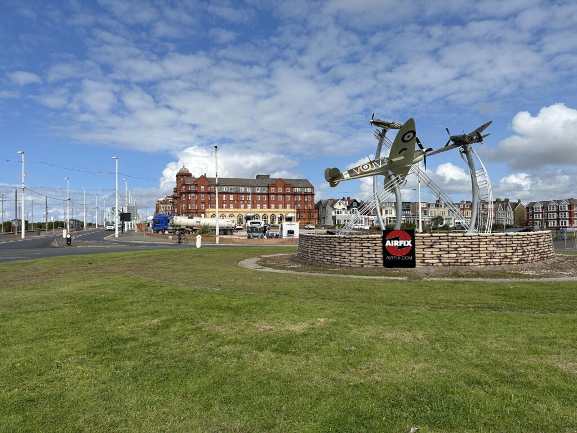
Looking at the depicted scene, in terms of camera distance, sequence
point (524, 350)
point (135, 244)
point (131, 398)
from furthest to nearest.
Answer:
point (135, 244) → point (524, 350) → point (131, 398)

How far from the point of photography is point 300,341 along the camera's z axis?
18.6ft

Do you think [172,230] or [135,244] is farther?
[172,230]

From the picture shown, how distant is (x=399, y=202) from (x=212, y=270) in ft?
34.1

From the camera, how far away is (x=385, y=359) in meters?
4.91

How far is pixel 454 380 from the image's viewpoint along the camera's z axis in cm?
425

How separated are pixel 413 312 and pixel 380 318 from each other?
3.25 ft

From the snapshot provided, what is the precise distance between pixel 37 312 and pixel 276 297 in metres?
5.43

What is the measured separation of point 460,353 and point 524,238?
43.3 ft

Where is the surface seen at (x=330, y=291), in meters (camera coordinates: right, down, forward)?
(1.23, 2.20, 10.12)

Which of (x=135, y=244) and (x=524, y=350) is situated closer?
(x=524, y=350)

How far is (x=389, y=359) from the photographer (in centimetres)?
489

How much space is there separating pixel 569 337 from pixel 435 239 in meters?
9.75

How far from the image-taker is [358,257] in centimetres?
1589

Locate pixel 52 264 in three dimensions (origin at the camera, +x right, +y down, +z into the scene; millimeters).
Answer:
(-12126, 2477, 17797)

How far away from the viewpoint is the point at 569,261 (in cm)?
1656

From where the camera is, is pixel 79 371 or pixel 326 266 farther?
pixel 326 266

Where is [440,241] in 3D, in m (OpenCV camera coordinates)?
(6.66, 1.07, 15.13)

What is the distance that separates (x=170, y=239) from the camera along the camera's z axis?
164ft

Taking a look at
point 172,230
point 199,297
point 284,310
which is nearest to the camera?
point 284,310

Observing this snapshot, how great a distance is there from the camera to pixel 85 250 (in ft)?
101

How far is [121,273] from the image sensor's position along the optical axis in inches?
552

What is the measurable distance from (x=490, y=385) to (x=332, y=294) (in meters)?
5.68
